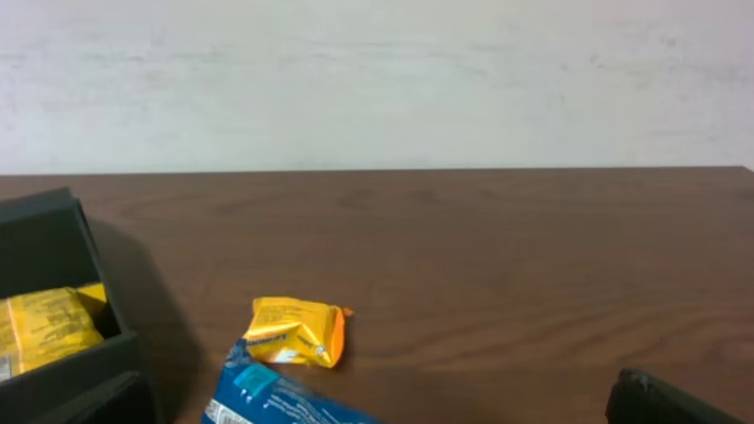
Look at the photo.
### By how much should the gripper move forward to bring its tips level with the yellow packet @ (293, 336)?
About 180 mm.

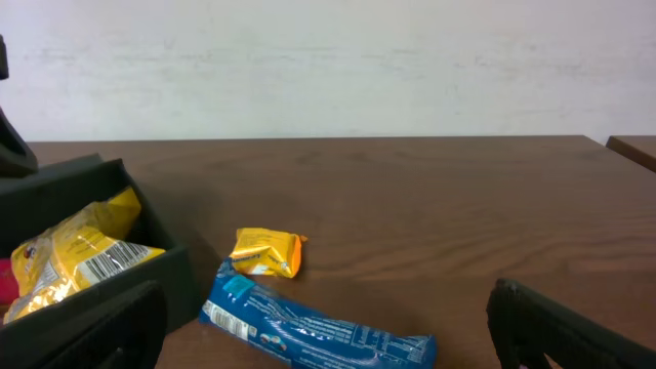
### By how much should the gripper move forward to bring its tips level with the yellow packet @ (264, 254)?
About 180 mm.

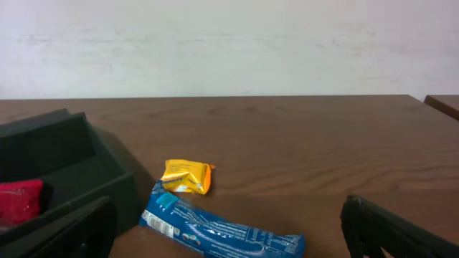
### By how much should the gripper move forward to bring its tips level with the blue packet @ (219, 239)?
About 86 mm.

